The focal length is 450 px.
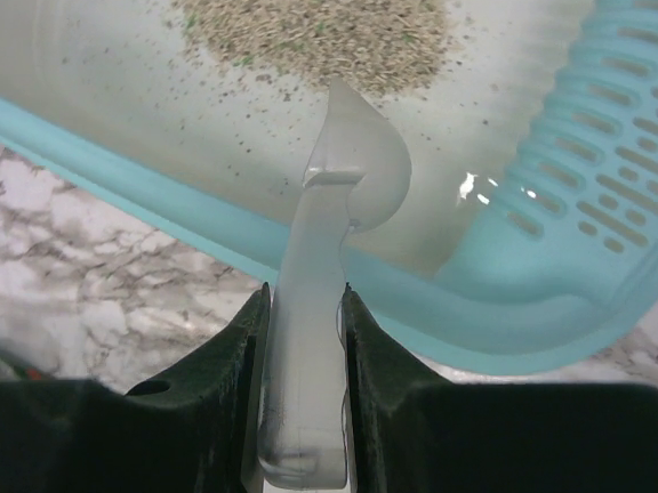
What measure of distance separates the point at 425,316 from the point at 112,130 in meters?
0.28

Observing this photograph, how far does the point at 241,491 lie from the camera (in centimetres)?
8.5

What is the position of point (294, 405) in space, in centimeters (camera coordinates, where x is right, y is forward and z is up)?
(-0.8, 10.7, -3.8)

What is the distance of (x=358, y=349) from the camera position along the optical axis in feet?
0.31

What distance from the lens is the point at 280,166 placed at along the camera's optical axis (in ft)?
1.06

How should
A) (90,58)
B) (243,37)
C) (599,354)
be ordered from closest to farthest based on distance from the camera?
1. (599,354)
2. (243,37)
3. (90,58)

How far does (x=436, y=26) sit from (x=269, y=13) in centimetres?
11.8

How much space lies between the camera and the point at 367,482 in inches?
2.52

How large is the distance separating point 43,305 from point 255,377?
364mm

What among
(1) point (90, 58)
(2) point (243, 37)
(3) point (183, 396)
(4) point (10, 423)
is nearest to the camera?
(4) point (10, 423)

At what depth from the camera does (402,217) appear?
0.31 metres

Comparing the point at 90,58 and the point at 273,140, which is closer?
the point at 273,140

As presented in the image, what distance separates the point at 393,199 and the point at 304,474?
120 mm

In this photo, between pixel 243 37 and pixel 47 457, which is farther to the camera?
pixel 243 37

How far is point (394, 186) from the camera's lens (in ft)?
0.62

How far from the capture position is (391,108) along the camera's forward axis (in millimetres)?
304

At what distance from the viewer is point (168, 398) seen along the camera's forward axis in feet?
0.21

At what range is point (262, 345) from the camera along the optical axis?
0.359 feet

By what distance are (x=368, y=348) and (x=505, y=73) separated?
25.6cm

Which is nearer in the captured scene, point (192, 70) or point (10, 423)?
point (10, 423)

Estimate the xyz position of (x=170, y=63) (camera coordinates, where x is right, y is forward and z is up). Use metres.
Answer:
(-0.120, 0.335, 0.139)

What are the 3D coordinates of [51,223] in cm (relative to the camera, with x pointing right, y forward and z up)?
(-23.3, 37.3, 2.0)

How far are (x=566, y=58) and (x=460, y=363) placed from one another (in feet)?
0.65
